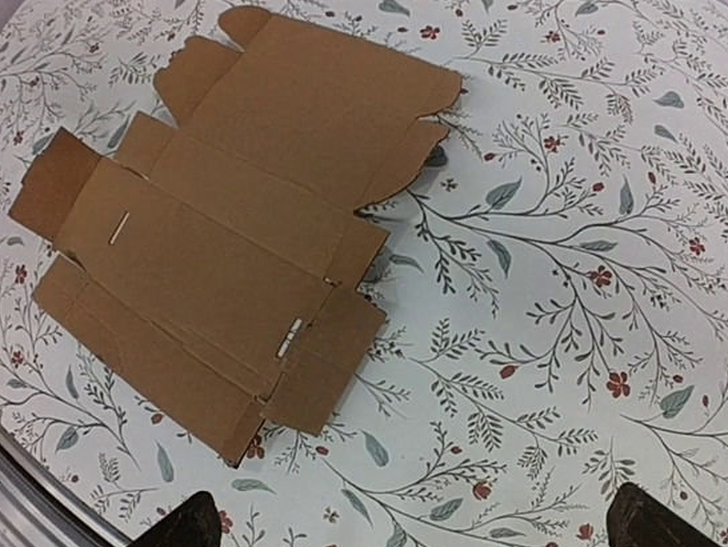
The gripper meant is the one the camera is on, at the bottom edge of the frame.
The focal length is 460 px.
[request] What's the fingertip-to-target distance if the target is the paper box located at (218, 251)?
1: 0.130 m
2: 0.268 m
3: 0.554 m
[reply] 2
